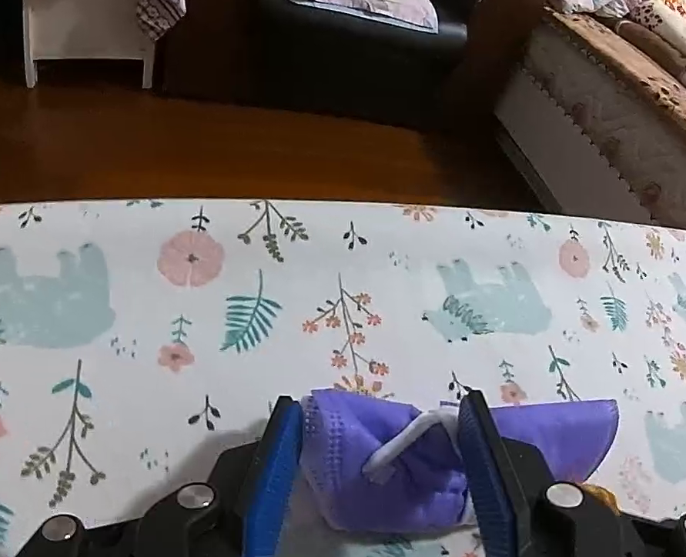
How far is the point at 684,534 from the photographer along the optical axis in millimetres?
57

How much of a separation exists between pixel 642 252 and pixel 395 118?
3.470 ft

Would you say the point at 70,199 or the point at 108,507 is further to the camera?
the point at 70,199

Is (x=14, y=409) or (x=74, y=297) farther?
(x=74, y=297)

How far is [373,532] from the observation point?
0.122 m

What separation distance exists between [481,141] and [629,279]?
1.190m

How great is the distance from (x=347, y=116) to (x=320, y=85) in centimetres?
13.2

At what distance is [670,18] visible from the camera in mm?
954

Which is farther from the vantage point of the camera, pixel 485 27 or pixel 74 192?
pixel 485 27

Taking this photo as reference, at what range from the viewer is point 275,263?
17.1 cm

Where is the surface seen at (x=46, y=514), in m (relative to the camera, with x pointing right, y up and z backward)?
(-0.082, -0.063, -0.099)

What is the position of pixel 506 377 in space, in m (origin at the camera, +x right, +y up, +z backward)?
(0.062, -0.038, -0.171)

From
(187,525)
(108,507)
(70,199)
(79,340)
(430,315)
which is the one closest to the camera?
(187,525)

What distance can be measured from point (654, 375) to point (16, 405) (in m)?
0.265

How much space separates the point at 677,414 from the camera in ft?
0.593

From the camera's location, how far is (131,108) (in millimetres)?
1047

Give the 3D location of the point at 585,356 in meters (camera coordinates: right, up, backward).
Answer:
(0.108, -0.035, -0.190)

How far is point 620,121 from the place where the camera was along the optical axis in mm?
842

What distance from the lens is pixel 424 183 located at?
1123 mm

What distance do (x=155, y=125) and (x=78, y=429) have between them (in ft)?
3.481

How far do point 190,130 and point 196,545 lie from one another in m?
1.103

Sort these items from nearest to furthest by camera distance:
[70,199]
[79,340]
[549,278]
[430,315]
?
[79,340] < [430,315] < [549,278] < [70,199]

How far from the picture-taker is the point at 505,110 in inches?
48.97
